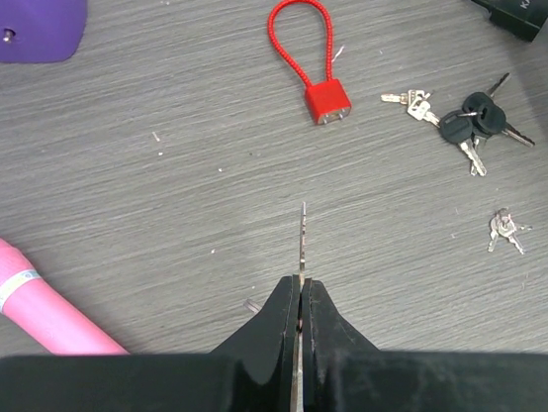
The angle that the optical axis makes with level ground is 72°.
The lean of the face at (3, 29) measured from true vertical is 10°.
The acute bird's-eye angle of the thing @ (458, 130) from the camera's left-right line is 53°.
